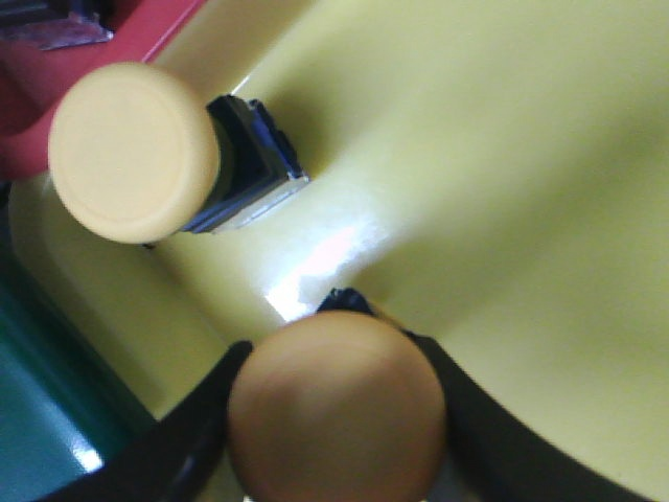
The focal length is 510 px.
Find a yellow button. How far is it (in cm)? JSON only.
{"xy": [133, 146], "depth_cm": 11.0}
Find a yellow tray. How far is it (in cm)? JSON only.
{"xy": [482, 141], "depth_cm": 17.0}
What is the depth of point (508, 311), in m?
0.173
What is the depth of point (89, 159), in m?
0.112
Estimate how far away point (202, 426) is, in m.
0.080
